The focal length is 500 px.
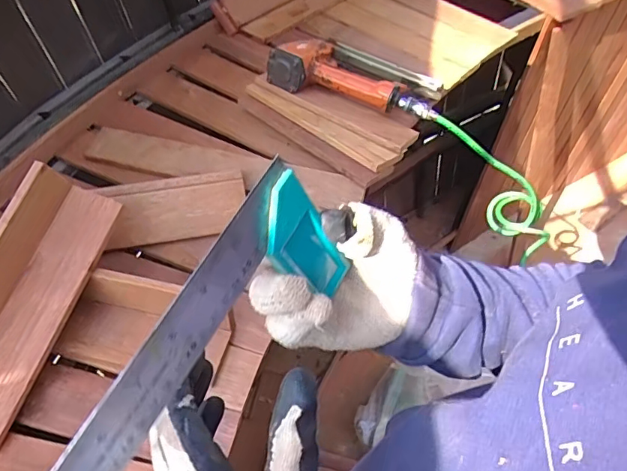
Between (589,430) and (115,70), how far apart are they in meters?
0.86

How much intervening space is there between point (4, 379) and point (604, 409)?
1.717ft

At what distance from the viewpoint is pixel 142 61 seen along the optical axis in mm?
870

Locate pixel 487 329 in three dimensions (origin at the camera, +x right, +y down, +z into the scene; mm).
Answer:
(131, 71, 376)

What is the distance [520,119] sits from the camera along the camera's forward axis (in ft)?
4.31

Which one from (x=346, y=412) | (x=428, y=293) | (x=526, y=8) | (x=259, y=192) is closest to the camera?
(x=259, y=192)

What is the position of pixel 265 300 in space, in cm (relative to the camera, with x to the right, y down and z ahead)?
(-2.8, 3.7, 28.6)

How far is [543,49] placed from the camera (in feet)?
3.52

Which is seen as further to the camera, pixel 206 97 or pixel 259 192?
pixel 206 97

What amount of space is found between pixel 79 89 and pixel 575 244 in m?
1.62

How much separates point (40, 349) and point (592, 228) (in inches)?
70.97

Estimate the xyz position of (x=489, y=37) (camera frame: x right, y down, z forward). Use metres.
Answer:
(0.346, -0.390, 0.978)

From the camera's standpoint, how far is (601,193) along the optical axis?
185.0 cm

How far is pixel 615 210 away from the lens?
5.930ft

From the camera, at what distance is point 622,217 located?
180.6 cm

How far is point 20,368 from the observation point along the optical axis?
0.50 m

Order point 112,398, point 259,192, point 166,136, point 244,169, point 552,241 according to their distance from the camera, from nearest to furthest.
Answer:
point 112,398 → point 259,192 → point 244,169 → point 166,136 → point 552,241

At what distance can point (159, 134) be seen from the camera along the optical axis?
2.582 ft

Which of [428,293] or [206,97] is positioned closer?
[428,293]

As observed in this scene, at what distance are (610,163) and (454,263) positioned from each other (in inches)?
77.85

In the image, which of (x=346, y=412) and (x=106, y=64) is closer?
(x=106, y=64)

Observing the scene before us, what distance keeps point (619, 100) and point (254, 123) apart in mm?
1422

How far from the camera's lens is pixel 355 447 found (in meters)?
1.29
